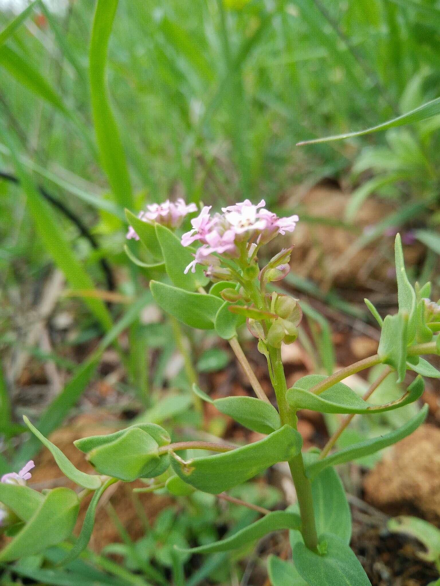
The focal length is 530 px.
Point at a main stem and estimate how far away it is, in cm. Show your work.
Position in the image: (298, 459)
Opposite edges: (270, 346), (314, 550)
Apparent size = sqrt((314 - 270)^2 + (550 - 346)^2) = 209 px
Actual size ≈ 2.7 cm
Depth = focal length * actual size / apparent size = 530 * 2.7 / 209 = 6.8 cm
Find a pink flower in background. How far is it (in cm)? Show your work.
Position in the image: (164, 214)
Opposite edges: (128, 228), (195, 204)
Apparent size = sqrt((195 - 128)^2 + (228 - 204)^2) = 71 px
Actual size ≈ 1.1 cm
Depth = focal length * actual size / apparent size = 530 * 1.1 / 71 = 8.2 cm
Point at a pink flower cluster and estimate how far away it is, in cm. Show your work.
Position in the image: (234, 231)
Opposite edges: (182, 245), (295, 214)
Apparent size = sqrt((295 - 182)^2 + (245 - 214)^2) = 117 px
Actual size ≈ 1.4 cm
Depth = focal length * actual size / apparent size = 530 * 1.4 / 117 = 6.3 cm
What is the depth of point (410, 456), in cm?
10.7
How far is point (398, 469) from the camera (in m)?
0.107
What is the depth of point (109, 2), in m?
0.093
